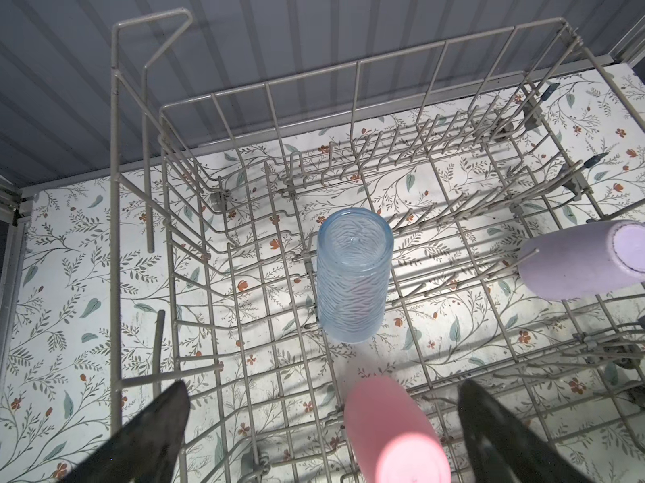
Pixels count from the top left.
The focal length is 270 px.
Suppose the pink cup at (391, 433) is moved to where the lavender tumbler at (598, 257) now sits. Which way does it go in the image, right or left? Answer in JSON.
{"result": "right"}

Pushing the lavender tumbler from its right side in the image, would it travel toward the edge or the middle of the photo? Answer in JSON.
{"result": "the middle"}

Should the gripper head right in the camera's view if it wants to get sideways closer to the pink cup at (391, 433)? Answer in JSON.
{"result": "yes"}

